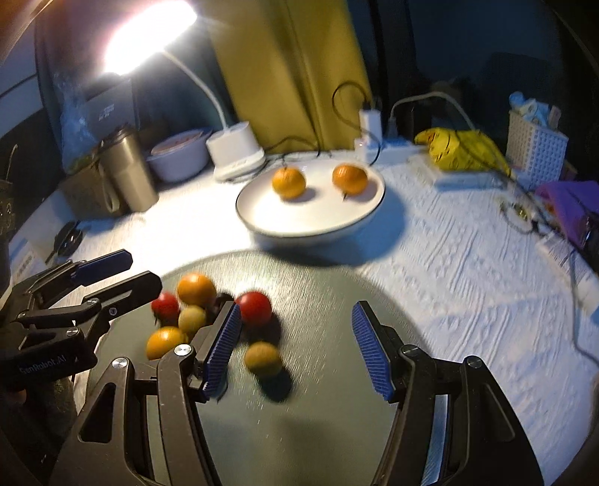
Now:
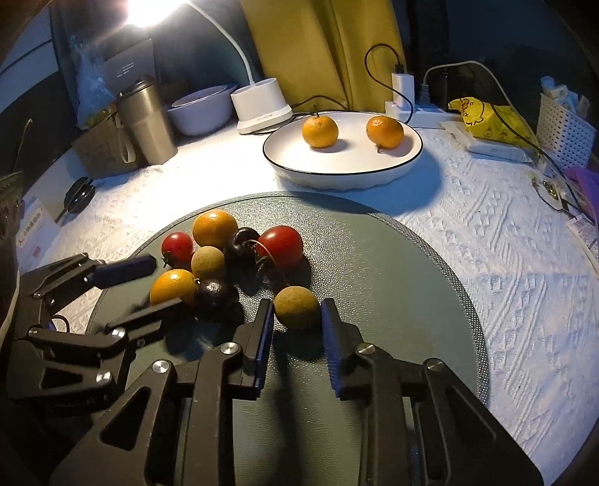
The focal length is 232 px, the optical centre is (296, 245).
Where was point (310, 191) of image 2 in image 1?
[279, 247]
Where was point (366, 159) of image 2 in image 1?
[332, 211]
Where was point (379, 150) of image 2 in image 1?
[345, 198]
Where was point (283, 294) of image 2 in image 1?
[251, 351]
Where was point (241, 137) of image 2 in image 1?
[217, 185]
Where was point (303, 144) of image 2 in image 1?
[274, 195]
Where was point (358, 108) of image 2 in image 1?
[329, 146]
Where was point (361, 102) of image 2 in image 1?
[331, 140]
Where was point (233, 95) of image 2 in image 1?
[208, 143]
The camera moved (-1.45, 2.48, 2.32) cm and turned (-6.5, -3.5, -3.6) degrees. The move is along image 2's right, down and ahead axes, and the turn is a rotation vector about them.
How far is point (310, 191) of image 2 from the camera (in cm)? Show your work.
Same point in image 1: (279, 247)
Lens distortion: small
With the camera's turn undone = (279, 247) rotated by (6.5, 3.5, 3.6) degrees = (294, 220)
Parallax in y = 220 - 191 = 29 px
Pixels from centre = 220 - 245 = -25 px
Depth = (focal length · move down - pixels from centre · move ahead) / parallax = (232 · 2.48 - (-25) · 2.32) / 29 = (575.36 - (-58)) / 29 = 633.36 / 29 = 21.8 cm
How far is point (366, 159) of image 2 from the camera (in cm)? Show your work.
Same point in image 1: (332, 211)
Lens distortion: too large to triangulate
Depth ≈ 22.9 cm
